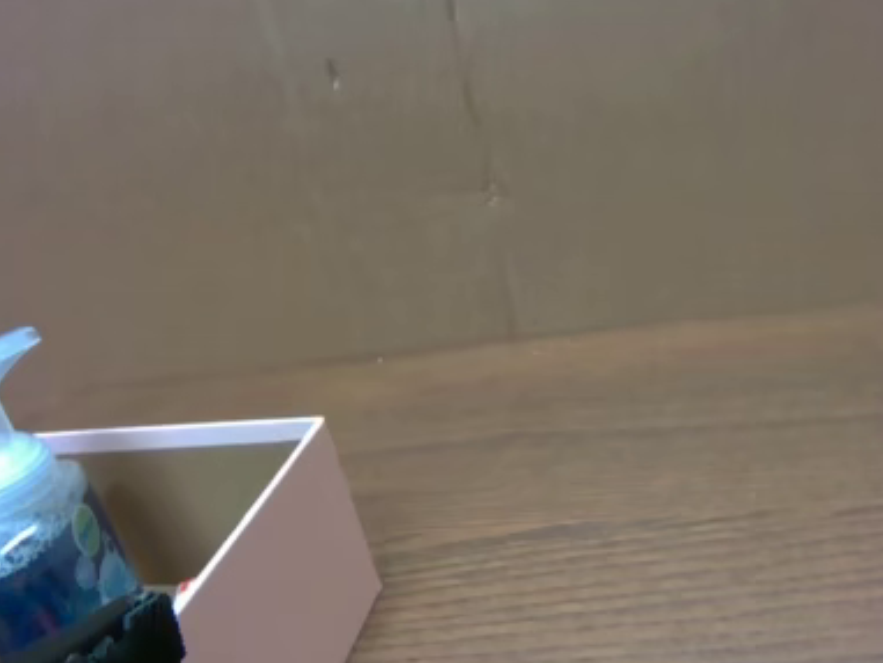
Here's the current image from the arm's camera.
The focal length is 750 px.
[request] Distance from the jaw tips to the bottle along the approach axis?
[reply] 167 mm
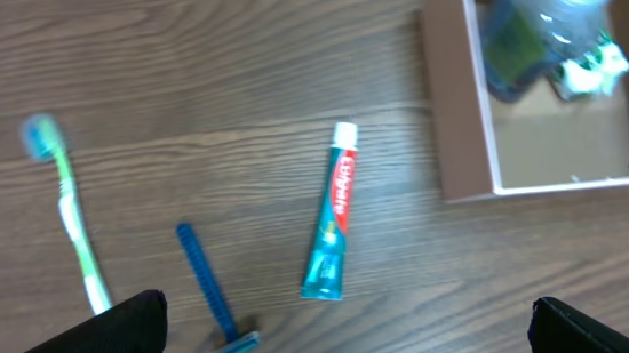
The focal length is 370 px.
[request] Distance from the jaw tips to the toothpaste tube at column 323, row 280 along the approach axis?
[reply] 162 mm
